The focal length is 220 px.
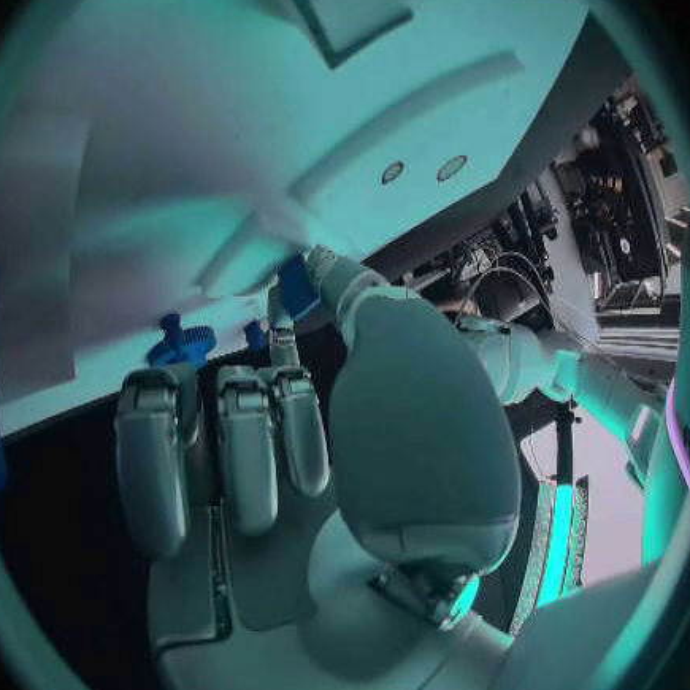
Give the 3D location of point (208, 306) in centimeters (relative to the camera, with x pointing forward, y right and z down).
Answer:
(13.1, -9.7, -2.2)

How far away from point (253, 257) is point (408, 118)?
3.54 inches

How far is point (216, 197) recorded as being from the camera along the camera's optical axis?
2.42 inches

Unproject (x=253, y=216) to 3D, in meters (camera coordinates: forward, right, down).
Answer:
(0.082, -0.040, -0.046)

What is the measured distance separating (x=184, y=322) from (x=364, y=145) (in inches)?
5.70

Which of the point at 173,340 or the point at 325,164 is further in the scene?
the point at 173,340

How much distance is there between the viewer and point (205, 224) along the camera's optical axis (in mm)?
69

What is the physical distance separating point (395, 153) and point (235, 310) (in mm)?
153

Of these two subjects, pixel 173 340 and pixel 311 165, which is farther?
pixel 173 340

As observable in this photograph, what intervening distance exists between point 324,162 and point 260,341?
179 millimetres

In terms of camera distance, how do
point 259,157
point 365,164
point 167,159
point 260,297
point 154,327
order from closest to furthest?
point 167,159 < point 259,157 < point 365,164 < point 154,327 < point 260,297

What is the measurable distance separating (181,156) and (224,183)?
0.064ft

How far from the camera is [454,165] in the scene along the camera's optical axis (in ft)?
0.362

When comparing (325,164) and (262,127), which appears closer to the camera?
(262,127)

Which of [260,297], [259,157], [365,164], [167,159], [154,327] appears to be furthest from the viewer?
[260,297]

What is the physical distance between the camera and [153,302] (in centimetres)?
8.4

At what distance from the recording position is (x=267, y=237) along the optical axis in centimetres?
9.3

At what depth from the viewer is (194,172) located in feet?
0.153

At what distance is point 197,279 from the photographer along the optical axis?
9.7 centimetres

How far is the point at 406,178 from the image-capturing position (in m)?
0.105

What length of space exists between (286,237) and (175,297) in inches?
2.76

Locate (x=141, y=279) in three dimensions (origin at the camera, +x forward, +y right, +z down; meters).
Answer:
(0.066, -0.090, -0.024)

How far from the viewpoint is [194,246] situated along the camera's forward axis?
7.5 cm
